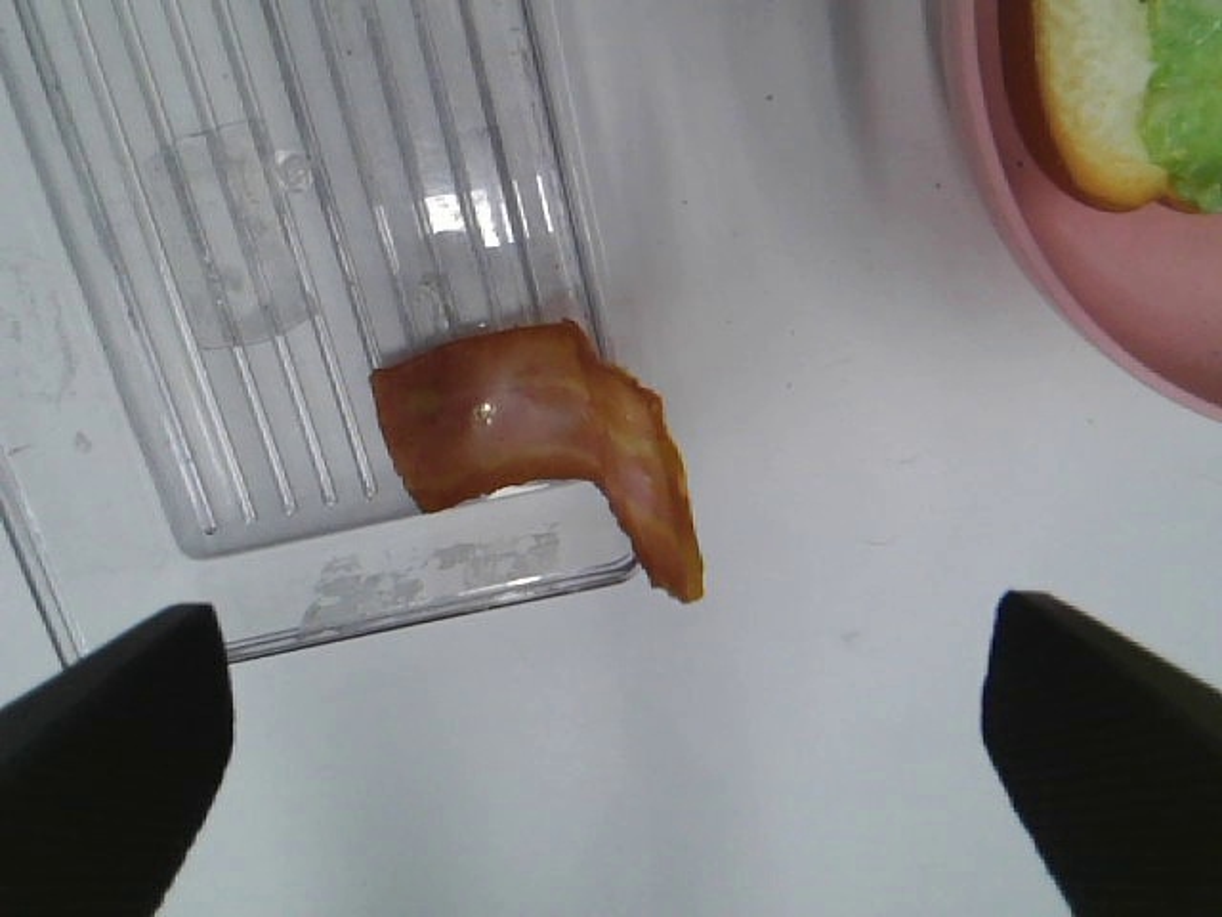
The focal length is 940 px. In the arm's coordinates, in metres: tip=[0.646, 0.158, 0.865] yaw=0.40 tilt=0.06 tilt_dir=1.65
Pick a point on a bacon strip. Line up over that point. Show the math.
Bacon strip: pixel (545, 436)
Spot straight below the gripper: (593, 445)
Gap right in the image ≈ -0.012 m
Gap up in the image ≈ -0.012 m
Image right, in the arm's axes = (cos(yaw), sin(yaw)) = (cos(0.40), sin(0.40)) = (0.921, 0.389)
Image up, in the arm's axes = (-sin(yaw), cos(yaw)) = (-0.389, 0.921)
Move = gap right · image right + gap up · image up = -0.012 · (0.921, 0.389) + (-0.012) · (-0.389, 0.921) = (-0.006, -0.016) m
Goal = tip + move = (0.646, 0.158) + (-0.006, -0.016) = (0.640, 0.142) m
Distance to move = √((-0.006)² + (-0.016)²) = 0.017 m
Lined up to begin with (within 0.02 m)? 0.017 < 0.02, so yes
